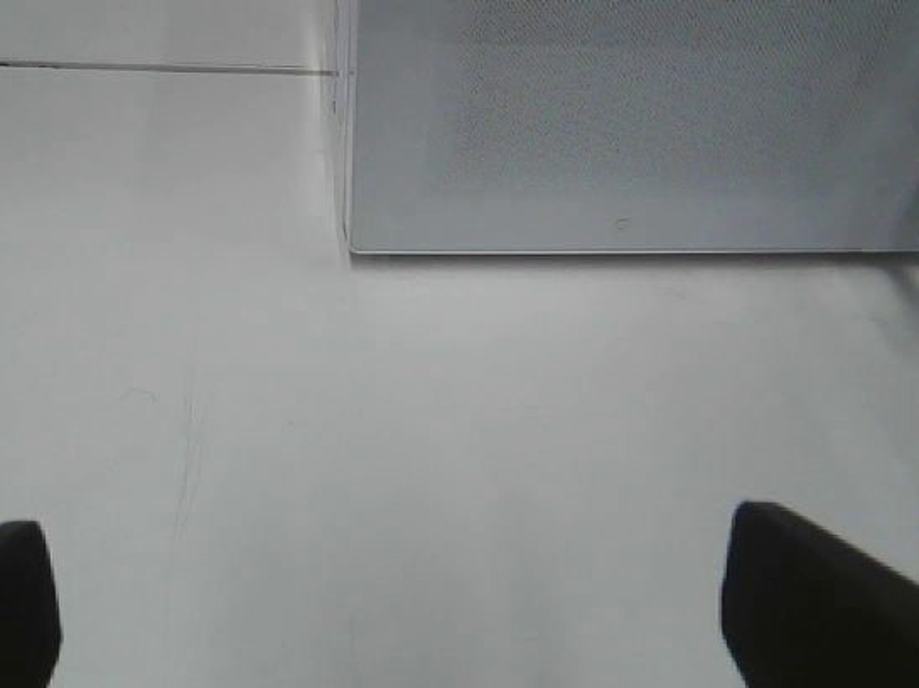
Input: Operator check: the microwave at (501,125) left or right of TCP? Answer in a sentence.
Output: Horizontally, the microwave is offset from the gripper to the right.
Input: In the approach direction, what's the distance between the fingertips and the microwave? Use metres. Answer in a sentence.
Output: The forward distance from the fingertips along the approach axis to the microwave is 0.386 m.
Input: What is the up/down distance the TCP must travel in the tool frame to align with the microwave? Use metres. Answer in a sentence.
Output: The TCP, moving up or down in the tool frame to center on the microwave, needs to go 0.033 m up.
